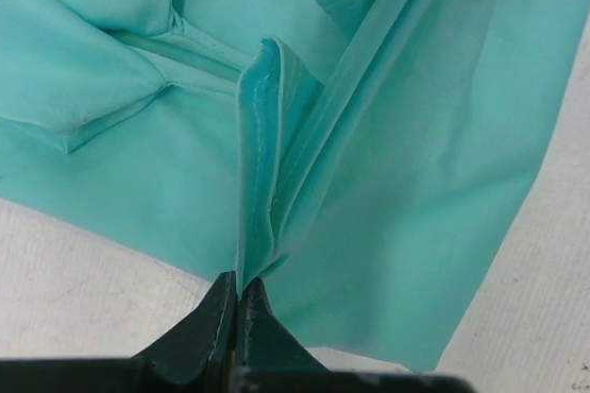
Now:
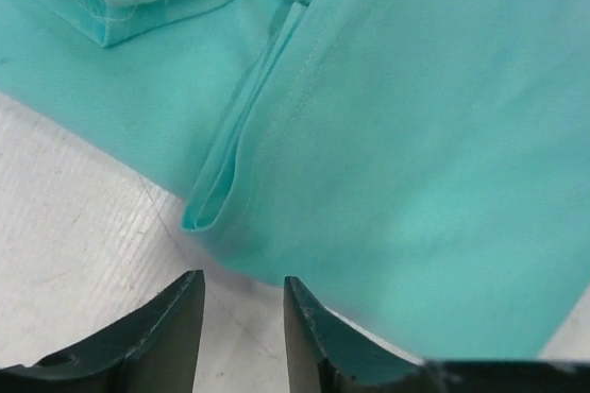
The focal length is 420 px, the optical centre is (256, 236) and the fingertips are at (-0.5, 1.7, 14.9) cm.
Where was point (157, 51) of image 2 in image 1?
[106, 147]
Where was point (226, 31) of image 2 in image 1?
[153, 124]
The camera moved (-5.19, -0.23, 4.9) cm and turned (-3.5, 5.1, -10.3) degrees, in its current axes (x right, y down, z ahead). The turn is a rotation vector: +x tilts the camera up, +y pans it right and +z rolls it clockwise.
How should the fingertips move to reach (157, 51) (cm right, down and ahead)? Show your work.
In image 1: (106, 147)
Lens distortion: small
Corrected for the turn = (106, 147) rotated by (3.5, -5.1, 10.3) degrees = (82, 86)
Shift in x = 82 - 157 = -75 px
Pixels from centre = 82 - 256 = -174 px
Depth = (focal length * move right - pixels from centre * move ahead) / shift = (420 * (-5.19) - (-174) * 4.9) / (-75) = (-2179.8 - (-852.6)) / (-75) = -1327.2 / (-75) = 17.7 cm
Right of the camera = (x - centre x) * depth / focal length = (157 - 256) * 17.7 / 420 = -4.2 cm
Down from the camera = (y - centre y) * depth / focal length = (51 - 236) * 17.7 / 420 = -7.8 cm
From the fingertips = (right, down, depth) - fingertips = (-4.2, -7.8, 17.7) - (-0.5, 1.7, 14.9) = (-3.7, -9.5, 2.8) cm
Between the fingers? no
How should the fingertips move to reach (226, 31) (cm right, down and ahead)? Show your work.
In image 1: (153, 124)
Lens distortion: small
Corrected for the turn = (153, 124) rotated by (3.5, -5.1, 10.3) degrees = (135, 72)
Shift in x = 135 - 226 = -91 px
Pixels from centre = 135 - 256 = -121 px
Depth = (focal length * move right - pixels from centre * move ahead) / shift = (420 * (-5.19) - (-121) * 4.9) / (-91) = (-2179.8 - (-592.9)) / (-91) = -1586.9 / (-91) = 17.4 cm
Right of the camera = (x - centre x) * depth / focal length = (226 - 256) * 17.4 / 420 = -1.2 cm
Down from the camera = (y - centre y) * depth / focal length = (31 - 236) * 17.4 / 420 = -8.5 cm
From the fingertips = (right, down, depth) - fingertips = (-1.2, -8.5, 17.4) - (-0.5, 1.7, 14.9) = (-0.7, -10.2, 2.5) cm
Between the fingers? no
